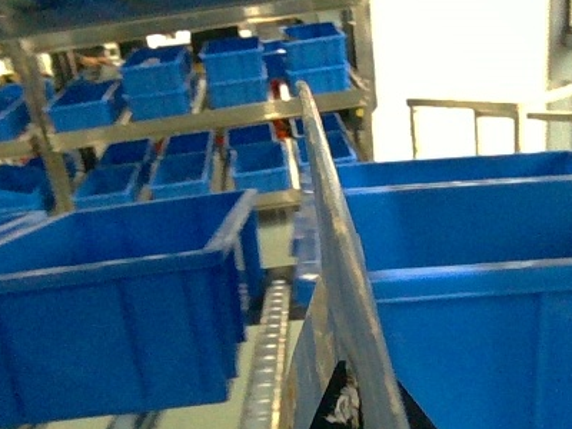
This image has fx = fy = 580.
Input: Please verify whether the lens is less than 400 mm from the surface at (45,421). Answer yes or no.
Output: no
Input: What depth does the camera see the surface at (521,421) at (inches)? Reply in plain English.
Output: In camera coordinates, the surface at (521,421) has a depth of 13.6 in.
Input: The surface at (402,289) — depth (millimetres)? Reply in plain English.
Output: The surface at (402,289) appears at a camera distance of 321 mm.
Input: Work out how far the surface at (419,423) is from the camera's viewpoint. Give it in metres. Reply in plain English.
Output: In this image, the depth of the surface at (419,423) is roughly 0.077 m.
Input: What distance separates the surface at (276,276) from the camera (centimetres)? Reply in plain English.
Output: The distance from the camera to the surface at (276,276) is 104.0 cm.
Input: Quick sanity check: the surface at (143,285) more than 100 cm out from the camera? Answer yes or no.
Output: no
